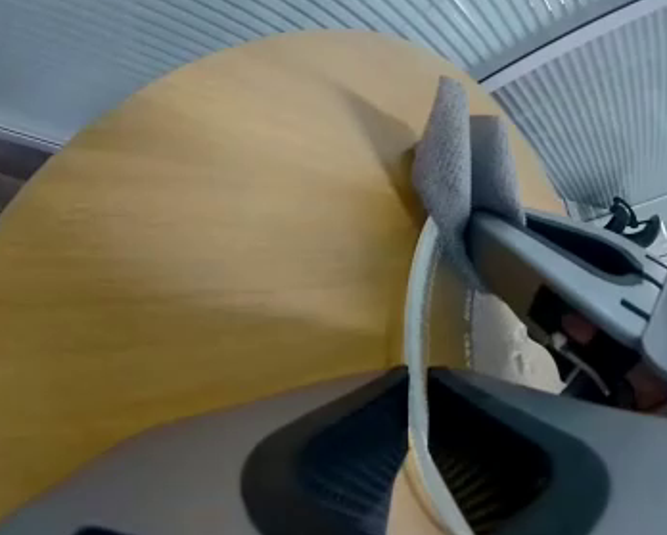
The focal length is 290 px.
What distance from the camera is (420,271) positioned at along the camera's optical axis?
0.14m

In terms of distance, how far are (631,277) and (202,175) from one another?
0.17 metres

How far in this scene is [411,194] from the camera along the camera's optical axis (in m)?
0.15

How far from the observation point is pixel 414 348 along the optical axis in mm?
129

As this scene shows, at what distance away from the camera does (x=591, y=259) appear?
0.11 m

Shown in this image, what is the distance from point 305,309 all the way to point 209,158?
59mm

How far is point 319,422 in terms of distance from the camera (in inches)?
2.98

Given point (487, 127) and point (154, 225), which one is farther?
point (487, 127)

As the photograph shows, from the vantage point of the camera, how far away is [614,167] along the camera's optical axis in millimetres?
576

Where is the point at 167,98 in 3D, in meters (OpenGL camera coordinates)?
(-0.057, 0.052, -0.084)

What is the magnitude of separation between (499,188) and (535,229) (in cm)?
3.3

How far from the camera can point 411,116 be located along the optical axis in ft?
0.57

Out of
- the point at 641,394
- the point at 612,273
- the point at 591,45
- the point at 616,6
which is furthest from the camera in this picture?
the point at 591,45

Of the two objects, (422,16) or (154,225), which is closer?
(154,225)

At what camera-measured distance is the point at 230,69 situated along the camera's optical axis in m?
0.10

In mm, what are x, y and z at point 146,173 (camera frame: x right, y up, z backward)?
(-56, 25, -79)

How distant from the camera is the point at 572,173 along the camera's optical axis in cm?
64.1

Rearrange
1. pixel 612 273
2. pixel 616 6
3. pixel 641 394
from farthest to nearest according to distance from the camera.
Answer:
pixel 616 6
pixel 612 273
pixel 641 394

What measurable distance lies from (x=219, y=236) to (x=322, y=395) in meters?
0.06

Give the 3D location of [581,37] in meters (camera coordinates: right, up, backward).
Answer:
(0.358, 0.350, -0.248)

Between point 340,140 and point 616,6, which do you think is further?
point 616,6

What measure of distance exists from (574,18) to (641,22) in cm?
13.2

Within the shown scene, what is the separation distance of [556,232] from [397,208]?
87mm
